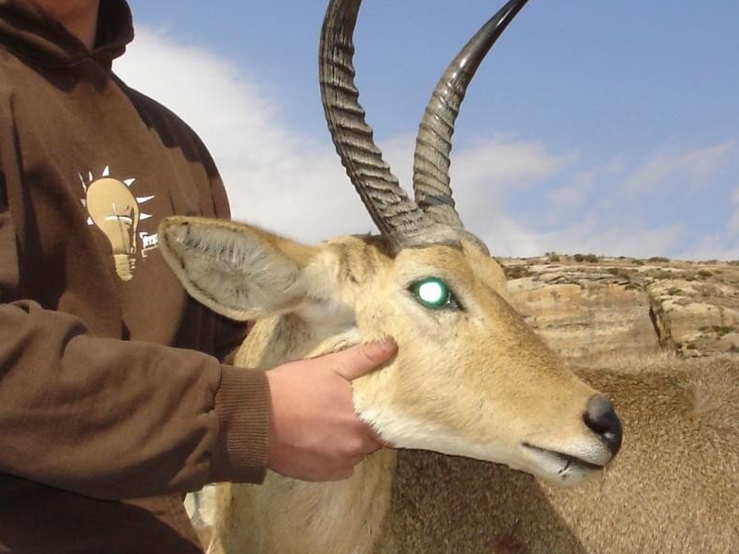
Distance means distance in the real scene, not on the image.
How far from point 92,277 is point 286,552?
165 cm

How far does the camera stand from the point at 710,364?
6.15 meters

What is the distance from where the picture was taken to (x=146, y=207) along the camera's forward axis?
4624 millimetres

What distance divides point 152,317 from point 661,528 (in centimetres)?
247

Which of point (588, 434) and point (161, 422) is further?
point (588, 434)

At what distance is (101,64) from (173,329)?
1.17 m

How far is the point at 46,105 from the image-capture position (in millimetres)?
4335

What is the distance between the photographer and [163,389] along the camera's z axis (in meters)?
3.44

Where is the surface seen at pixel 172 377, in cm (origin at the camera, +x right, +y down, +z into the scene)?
(-56, 29, 347)

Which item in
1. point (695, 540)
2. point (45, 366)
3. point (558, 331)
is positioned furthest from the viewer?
point (558, 331)

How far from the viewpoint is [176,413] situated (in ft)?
11.3

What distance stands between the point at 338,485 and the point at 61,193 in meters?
1.77

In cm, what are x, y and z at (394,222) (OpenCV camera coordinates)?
(11, -22, 499)

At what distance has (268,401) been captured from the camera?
144 inches

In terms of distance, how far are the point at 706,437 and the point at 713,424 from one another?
94 mm

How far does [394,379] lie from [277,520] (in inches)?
40.2

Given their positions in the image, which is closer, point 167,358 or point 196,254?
point 167,358

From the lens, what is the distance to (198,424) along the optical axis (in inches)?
136

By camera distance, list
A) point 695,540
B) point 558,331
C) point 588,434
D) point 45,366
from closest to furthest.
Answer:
1. point 45,366
2. point 588,434
3. point 695,540
4. point 558,331

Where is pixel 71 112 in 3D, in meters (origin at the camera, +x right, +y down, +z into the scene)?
(-1.07, -0.58, 4.45)

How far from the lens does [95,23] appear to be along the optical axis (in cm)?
493

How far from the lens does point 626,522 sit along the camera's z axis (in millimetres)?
5397

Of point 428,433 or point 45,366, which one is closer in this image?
point 45,366
